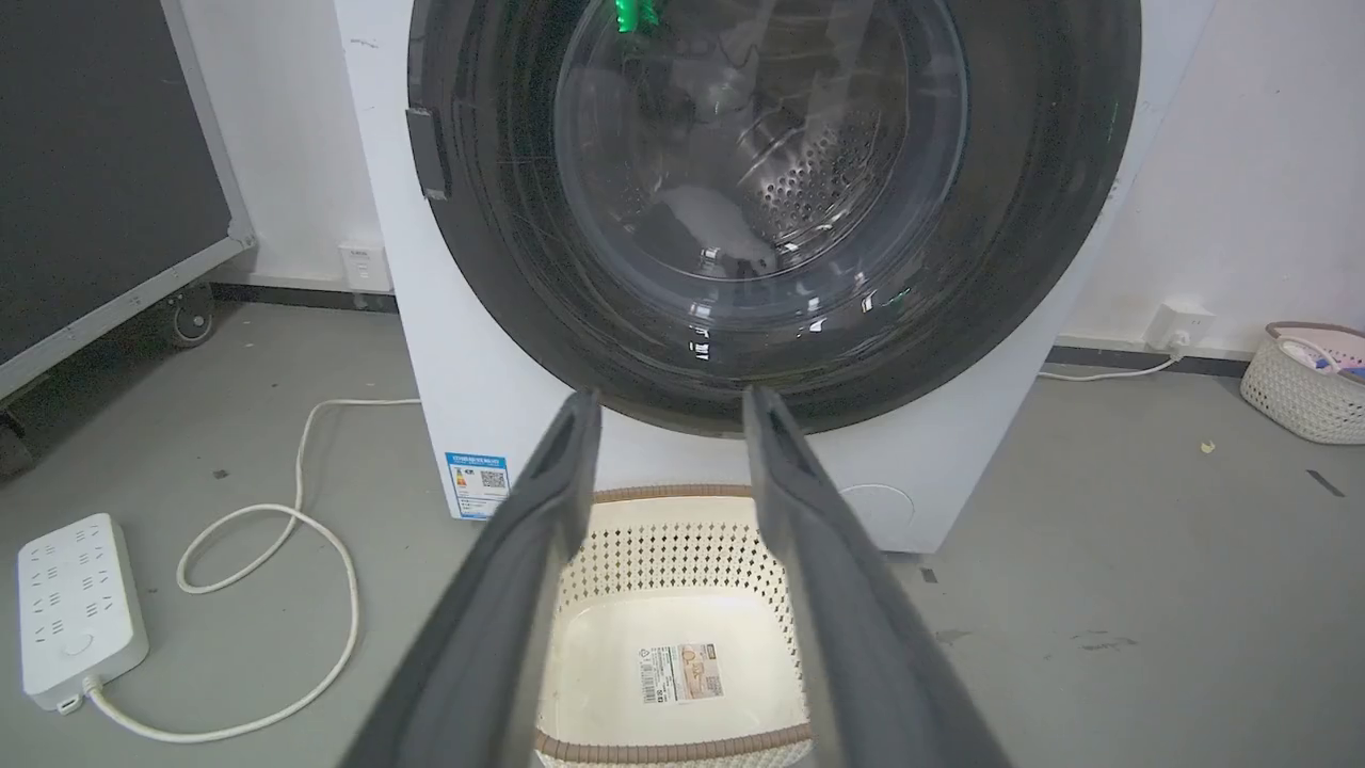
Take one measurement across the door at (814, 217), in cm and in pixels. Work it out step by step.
Physical size ~ 48.0 cm
Endpoints: (435, 217), (1096, 217)
Apparent size = 1096 - 435 = 661 px
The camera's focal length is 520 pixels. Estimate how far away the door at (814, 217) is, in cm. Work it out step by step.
Distance = focal length * physical size / apparent size = 520 * 48.0 / 661 = 37.8 cm
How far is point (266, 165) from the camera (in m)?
0.965
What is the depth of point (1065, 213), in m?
0.350
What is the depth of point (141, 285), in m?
0.815
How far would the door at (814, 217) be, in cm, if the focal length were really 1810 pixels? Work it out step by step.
Distance = focal length * physical size / apparent size = 1810 * 48.0 / 661 = 131.4 cm
